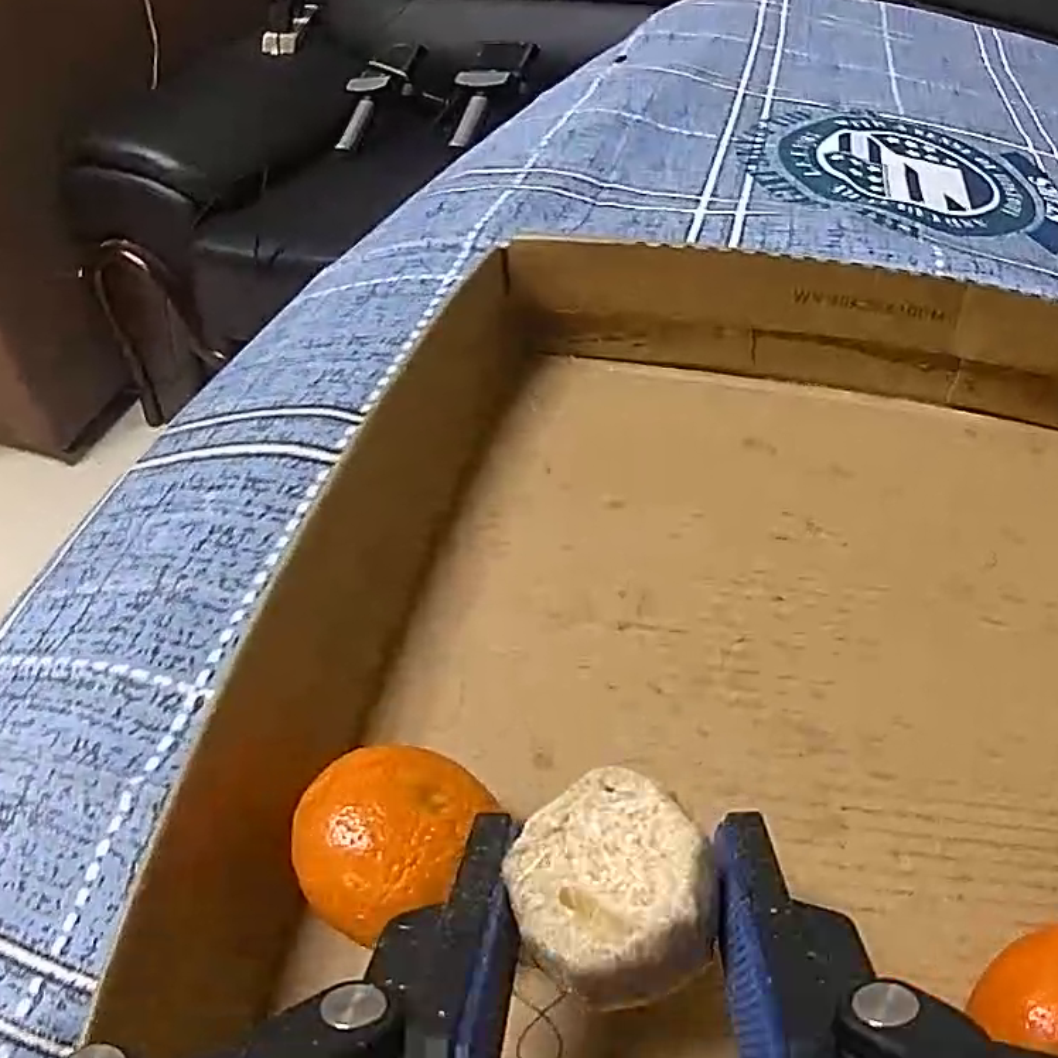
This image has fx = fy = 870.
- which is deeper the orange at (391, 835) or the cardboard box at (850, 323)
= cardboard box
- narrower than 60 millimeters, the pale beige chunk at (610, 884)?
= yes
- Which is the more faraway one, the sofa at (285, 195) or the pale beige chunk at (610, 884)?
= sofa
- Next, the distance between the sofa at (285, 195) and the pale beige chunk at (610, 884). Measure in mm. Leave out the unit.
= 1233
